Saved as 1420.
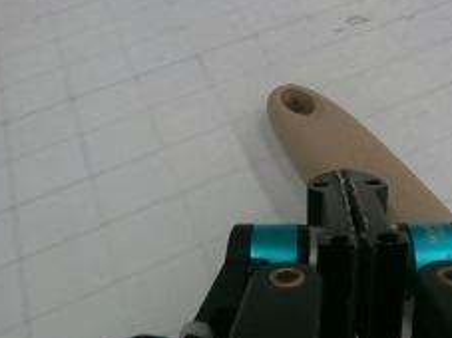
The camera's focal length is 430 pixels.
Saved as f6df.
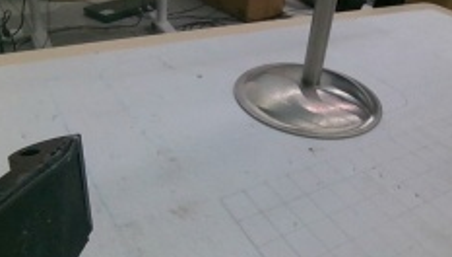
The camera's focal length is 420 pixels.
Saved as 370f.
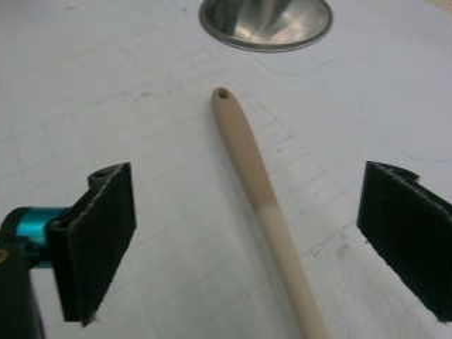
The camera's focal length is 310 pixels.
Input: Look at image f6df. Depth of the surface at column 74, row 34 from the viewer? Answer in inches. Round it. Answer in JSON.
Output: {"answer_in": 83}
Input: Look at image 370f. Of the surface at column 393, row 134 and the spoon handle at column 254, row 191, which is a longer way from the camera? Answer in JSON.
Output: {"answer": "surface at column 393, row 134"}
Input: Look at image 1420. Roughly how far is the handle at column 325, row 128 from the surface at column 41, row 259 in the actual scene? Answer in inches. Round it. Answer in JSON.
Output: {"answer_in": 3}
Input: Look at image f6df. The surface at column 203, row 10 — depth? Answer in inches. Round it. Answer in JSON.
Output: {"answer_in": 100}
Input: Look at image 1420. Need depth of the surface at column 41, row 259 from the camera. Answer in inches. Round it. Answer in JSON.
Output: {"answer_in": 5}
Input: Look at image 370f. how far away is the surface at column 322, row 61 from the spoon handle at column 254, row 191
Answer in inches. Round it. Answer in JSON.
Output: {"answer_in": 7}
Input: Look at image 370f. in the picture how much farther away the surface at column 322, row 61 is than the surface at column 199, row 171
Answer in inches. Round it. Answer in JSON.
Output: {"answer_in": 3}
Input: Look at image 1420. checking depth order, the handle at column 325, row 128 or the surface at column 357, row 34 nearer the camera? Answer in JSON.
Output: {"answer": "handle at column 325, row 128"}
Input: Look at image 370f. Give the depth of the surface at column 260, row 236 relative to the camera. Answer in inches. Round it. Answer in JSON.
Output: {"answer_in": 8}
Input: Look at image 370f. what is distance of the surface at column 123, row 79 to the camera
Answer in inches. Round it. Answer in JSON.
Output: {"answer_in": 11}
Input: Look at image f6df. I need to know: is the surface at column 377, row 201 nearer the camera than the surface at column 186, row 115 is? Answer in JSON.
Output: {"answer": true}
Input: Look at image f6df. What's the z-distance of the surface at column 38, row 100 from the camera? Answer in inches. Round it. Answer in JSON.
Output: {"answer_in": 15}
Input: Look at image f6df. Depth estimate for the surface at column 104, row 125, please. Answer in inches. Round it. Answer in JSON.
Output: {"answer_in": 14}
